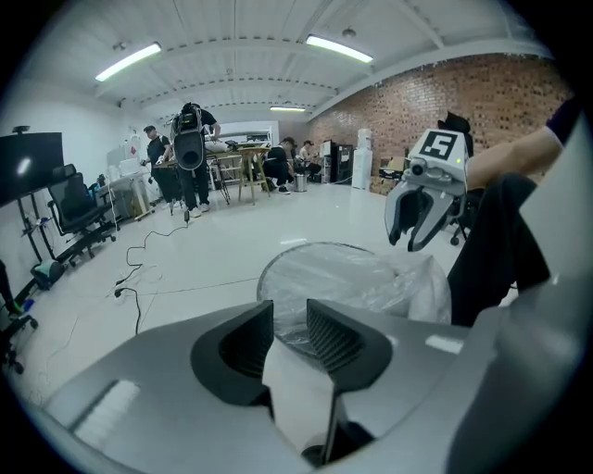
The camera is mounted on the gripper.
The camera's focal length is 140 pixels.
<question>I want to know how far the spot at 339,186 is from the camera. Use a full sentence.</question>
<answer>The spot at 339,186 lies at roughly 303.8 cm from the camera.</answer>
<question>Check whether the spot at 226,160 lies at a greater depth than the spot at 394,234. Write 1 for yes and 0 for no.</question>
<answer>1</answer>
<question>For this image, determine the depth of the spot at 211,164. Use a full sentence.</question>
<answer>The distance from the camera to the spot at 211,164 is 354.6 cm.</answer>
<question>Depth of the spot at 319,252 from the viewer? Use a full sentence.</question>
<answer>The range from the camera to the spot at 319,252 is 29.3 cm.</answer>
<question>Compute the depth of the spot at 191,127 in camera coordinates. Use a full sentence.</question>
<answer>Seen from the camera, the spot at 191,127 lies at a depth of 101.8 cm.</answer>
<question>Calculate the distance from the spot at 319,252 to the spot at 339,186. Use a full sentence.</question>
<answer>Taking depth into account, the spot at 319,252 and the spot at 339,186 are 315.4 cm apart.</answer>
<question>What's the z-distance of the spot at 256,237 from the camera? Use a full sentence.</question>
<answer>The range from the camera to the spot at 256,237 is 92.9 cm.</answer>
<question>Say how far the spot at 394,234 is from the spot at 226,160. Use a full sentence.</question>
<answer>A string stretched from the spot at 394,234 to the spot at 226,160 would measure 578.4 cm.</answer>
